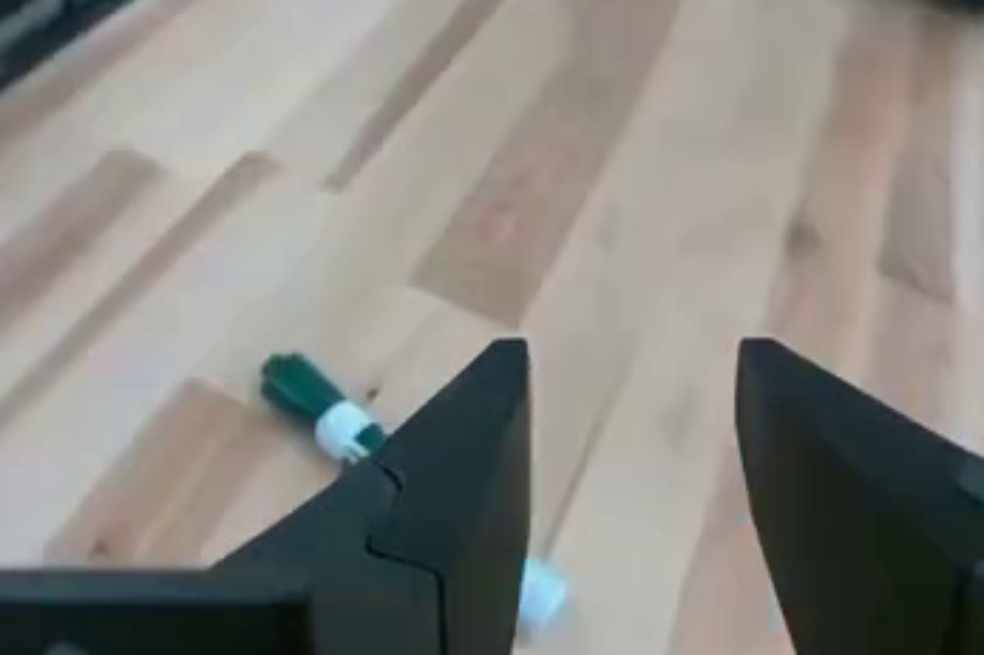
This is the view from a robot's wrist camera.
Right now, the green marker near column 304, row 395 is 0.215 m from the gripper tips.
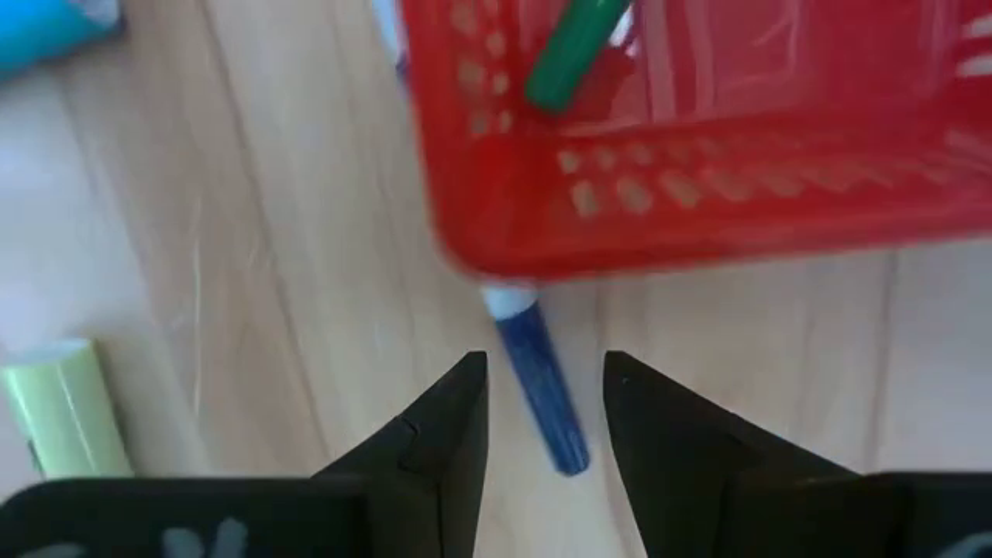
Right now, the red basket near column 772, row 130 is 0.069 m from the gripper tips.
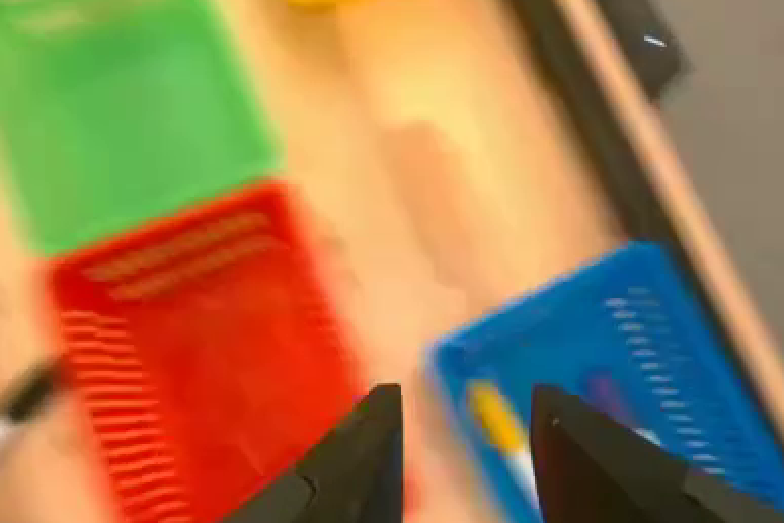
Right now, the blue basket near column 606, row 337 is 0.244 m from the gripper tips.
